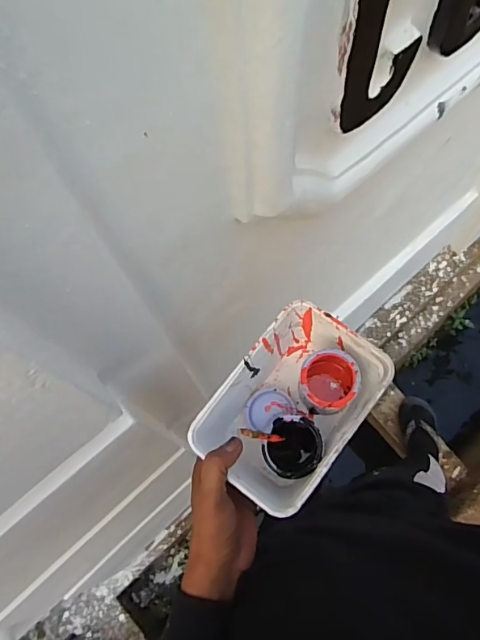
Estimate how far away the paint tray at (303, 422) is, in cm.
46.3
